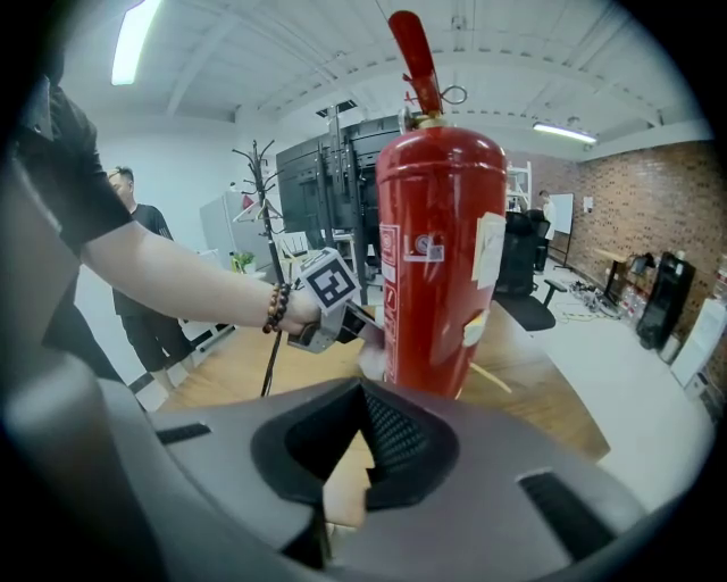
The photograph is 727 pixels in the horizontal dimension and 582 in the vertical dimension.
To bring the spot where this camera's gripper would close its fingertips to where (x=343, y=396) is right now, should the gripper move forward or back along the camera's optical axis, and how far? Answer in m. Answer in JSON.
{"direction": "back", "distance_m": 0.022}

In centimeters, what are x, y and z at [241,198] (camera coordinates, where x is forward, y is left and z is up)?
(135.5, 117.8, 88.3)

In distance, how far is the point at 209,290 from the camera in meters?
0.182

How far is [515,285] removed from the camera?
3.716 feet

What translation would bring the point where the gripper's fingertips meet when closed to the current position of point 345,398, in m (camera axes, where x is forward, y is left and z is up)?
(-0.021, 0.002, -0.008)

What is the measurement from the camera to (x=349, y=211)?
103.6cm

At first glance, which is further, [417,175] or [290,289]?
[290,289]

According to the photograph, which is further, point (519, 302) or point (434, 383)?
point (519, 302)

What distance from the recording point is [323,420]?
6.8cm

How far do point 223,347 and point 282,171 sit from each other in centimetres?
132.0

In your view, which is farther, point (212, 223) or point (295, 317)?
point (212, 223)

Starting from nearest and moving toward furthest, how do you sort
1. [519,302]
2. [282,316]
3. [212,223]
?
[282,316], [519,302], [212,223]

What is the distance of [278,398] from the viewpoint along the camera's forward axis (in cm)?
7.0

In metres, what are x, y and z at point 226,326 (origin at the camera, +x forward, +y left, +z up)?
(1.754, 1.659, -0.468)

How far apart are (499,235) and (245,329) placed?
2.463 ft

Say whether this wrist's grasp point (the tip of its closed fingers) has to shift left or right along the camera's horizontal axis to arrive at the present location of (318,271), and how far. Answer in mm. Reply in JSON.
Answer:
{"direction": "left", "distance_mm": 51}

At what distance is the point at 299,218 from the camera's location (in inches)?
49.27

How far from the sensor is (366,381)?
9.9 centimetres

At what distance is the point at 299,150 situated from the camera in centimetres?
103.7

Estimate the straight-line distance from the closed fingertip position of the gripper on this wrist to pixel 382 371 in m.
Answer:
0.203

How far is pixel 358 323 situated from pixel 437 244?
7.13 inches

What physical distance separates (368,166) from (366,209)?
0.858 ft

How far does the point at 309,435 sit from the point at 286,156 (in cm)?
162.7

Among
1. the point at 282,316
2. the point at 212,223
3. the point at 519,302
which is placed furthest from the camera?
the point at 212,223

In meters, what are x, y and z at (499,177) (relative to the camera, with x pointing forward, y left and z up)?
(0.099, -0.108, 0.087)

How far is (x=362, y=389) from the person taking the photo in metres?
0.095

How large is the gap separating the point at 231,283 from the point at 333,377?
29.0cm
